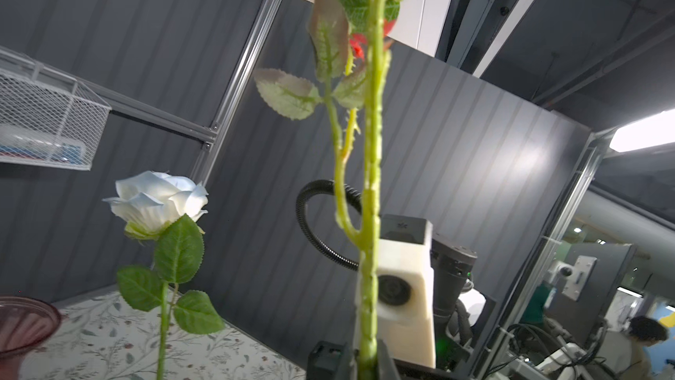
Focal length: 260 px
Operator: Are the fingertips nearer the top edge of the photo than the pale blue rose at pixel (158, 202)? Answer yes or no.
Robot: No.
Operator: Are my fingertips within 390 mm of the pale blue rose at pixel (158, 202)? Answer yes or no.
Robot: Yes.
